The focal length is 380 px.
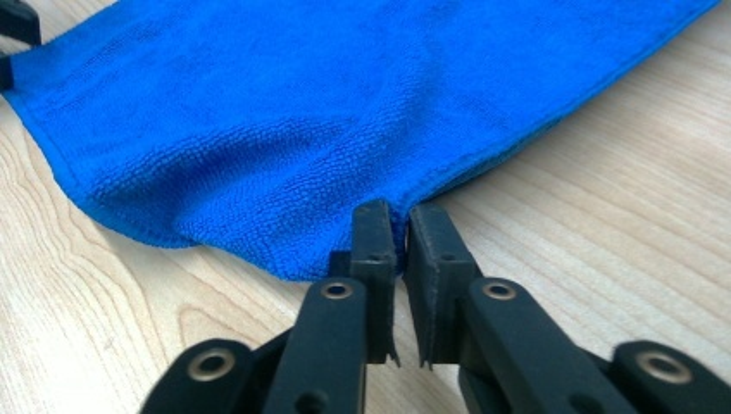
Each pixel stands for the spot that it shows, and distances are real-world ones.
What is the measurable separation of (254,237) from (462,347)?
0.067 meters

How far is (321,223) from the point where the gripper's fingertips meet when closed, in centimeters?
2.3

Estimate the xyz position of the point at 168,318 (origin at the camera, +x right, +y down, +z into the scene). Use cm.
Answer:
(-6.8, 3.9, 12.9)

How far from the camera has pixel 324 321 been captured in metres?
0.061

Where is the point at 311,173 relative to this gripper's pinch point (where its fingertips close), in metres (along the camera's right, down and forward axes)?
(-0.026, -0.017, 0.008)

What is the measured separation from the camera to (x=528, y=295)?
0.067m

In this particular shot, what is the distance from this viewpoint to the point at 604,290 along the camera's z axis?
0.114 m

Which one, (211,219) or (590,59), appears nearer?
(211,219)

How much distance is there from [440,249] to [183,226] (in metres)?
0.096

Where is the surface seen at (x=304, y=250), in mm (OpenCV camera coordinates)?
(-17, 13, 108)

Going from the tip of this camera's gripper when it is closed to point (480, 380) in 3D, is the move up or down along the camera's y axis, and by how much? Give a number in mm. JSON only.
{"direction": "down", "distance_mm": 24}

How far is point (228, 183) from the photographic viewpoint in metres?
0.137

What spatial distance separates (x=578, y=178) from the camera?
0.437ft

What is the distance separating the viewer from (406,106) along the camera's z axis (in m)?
0.139

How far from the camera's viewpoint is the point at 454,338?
76mm

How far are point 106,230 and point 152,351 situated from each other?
0.059 metres

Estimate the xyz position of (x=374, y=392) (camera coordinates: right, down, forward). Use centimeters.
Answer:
(0.3, 5.4, 10.9)

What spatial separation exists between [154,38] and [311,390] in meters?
0.231

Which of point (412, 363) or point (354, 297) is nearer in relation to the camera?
point (354, 297)

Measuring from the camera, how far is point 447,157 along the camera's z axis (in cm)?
12.6

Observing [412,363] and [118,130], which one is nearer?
[412,363]

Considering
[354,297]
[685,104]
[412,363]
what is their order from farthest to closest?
[685,104], [412,363], [354,297]

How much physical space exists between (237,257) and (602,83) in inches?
5.94

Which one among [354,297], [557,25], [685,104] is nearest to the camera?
[354,297]

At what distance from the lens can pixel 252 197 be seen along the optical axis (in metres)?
0.123

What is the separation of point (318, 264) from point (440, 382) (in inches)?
1.95

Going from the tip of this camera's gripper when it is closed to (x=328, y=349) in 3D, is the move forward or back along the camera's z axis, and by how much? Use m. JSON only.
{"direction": "back", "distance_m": 0.058}
